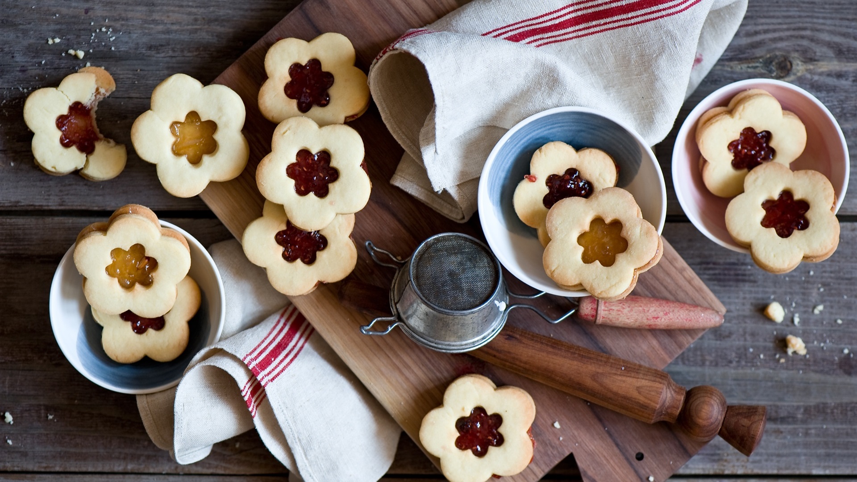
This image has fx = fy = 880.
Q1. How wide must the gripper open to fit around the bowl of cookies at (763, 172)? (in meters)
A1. About 0.096m

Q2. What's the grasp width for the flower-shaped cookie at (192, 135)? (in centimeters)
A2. About 6.4cm

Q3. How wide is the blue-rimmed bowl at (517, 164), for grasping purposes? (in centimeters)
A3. About 9.8cm

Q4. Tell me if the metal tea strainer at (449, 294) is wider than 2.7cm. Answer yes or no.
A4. Yes

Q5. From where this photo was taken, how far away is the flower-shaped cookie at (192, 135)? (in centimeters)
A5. About 48.1cm

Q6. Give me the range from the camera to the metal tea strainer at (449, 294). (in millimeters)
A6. About 446mm

